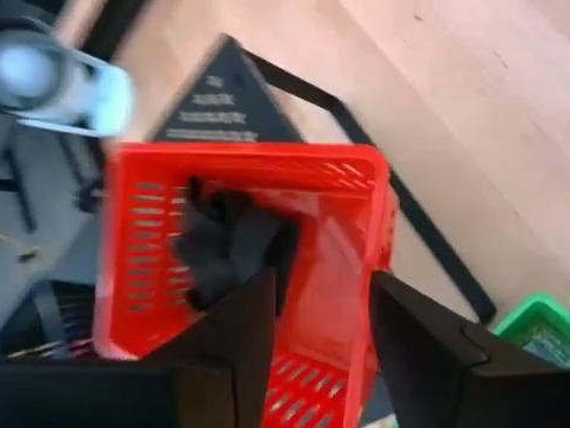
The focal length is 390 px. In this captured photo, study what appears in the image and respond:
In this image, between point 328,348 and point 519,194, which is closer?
point 328,348

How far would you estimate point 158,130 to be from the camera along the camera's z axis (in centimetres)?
26.1

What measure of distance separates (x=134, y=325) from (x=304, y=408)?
3.64 inches

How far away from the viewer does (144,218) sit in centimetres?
19.0

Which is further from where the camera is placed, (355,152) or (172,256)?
(172,256)

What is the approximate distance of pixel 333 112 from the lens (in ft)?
1.189

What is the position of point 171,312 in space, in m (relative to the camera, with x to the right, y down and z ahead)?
(-0.061, 0.053, 0.206)

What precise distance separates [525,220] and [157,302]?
256mm

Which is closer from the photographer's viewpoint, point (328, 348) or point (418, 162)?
point (328, 348)

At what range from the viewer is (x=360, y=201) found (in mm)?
175

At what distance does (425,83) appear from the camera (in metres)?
0.320

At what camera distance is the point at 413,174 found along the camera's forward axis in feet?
1.060

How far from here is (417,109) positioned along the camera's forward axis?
323 millimetres

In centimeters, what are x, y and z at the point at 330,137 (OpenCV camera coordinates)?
(4.4, -7.3, 36.8)

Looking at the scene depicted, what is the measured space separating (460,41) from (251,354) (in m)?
0.323

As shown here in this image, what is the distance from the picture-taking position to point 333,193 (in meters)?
0.179

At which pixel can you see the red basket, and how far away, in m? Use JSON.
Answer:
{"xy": [245, 257], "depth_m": 0.177}

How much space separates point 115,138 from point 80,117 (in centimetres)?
5.5
